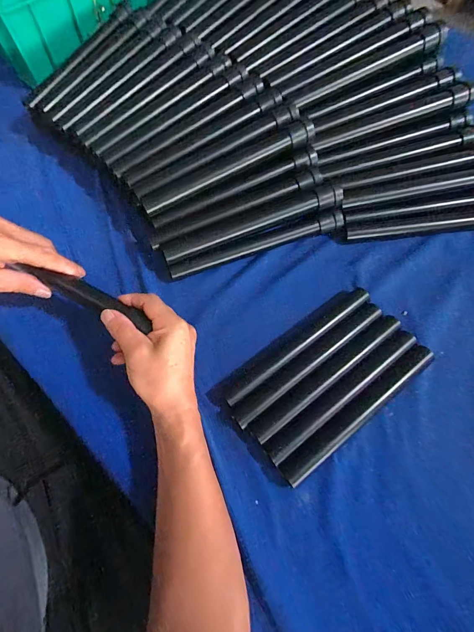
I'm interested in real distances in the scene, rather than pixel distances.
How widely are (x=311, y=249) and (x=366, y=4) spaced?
392 mm

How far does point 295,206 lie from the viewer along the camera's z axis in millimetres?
437

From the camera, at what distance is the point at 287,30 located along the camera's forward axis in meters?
0.513

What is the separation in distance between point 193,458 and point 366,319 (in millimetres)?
254

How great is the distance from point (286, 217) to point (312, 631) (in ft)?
1.465

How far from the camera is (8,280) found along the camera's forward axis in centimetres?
33.9

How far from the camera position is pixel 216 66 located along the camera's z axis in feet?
1.618

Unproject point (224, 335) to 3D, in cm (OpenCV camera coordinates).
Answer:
(-1.6, 2.4, 42.1)

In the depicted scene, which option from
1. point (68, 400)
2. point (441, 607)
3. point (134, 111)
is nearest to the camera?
point (441, 607)

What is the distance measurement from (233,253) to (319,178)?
15.4 centimetres

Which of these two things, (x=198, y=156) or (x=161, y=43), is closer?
(x=198, y=156)

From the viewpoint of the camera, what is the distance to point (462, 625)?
0.302m

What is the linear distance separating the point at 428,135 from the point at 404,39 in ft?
0.450

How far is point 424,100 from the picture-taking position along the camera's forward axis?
0.469 m

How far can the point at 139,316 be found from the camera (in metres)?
0.353

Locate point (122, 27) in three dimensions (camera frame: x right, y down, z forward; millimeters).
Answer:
(-183, -459, 530)

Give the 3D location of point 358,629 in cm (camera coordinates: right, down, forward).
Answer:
(11.4, 29.5, 31.3)

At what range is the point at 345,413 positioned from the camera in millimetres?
368

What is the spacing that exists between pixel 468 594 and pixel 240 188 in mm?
506

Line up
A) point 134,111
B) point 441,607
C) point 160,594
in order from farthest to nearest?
point 134,111
point 441,607
point 160,594

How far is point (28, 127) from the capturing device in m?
0.554

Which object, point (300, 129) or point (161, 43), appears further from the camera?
point (161, 43)

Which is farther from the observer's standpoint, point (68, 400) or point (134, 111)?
point (134, 111)
